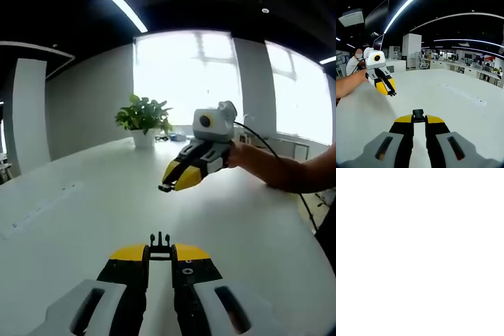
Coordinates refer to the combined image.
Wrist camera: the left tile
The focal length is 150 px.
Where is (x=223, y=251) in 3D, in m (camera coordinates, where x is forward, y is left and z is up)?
(0.172, -0.080, -0.114)

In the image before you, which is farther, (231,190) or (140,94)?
(140,94)

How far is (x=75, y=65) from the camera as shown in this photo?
2.100 metres

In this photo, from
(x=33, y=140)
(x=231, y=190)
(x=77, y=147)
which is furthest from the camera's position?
(x=77, y=147)

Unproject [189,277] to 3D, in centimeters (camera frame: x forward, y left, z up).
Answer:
(5.9, -1.2, -5.5)

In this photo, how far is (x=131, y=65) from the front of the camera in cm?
206.8

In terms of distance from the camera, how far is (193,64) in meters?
1.970

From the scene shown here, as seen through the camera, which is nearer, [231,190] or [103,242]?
[103,242]

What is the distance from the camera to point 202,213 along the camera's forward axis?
0.871 feet

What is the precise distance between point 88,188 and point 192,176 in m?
0.310

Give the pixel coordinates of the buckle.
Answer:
(160,243)

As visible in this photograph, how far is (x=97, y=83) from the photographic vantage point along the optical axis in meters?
2.208

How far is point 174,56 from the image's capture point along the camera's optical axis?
6.497 feet

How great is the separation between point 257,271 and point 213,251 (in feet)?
0.235

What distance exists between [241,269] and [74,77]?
11.496ft

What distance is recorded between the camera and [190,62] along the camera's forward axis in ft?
6.456

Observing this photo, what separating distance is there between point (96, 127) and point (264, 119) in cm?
290.2

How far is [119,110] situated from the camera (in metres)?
2.320

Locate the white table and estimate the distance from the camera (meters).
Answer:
(65, 231), 0.201 meters

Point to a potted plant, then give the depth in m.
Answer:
(145,119), 0.824 m
